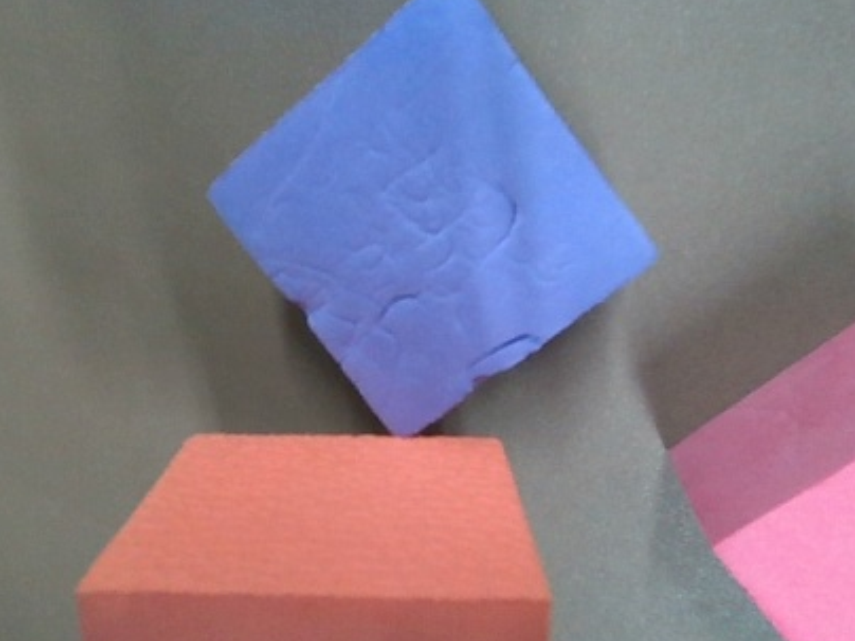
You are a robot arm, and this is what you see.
Query: Dragging both straight at the camera, does the orange block near 316,612 reach it after the purple block near 420,204?
Result: No.
Query: Sorting items by how far they are from the camera, farthest first, does the purple block near 420,204 come after the orange block near 316,612?
Result: No.
